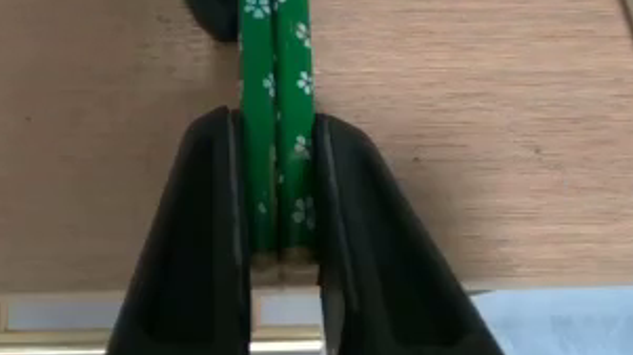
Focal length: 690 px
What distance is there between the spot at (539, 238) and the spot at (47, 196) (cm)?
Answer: 10.7cm or so.
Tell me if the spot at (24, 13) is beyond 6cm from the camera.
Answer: yes
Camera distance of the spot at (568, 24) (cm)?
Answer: Its depth is about 17.2cm.
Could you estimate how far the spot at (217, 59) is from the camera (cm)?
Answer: 15.7cm.
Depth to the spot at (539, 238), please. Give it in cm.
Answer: Depth: 15.8cm.
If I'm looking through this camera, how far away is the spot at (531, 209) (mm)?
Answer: Depth: 159mm.
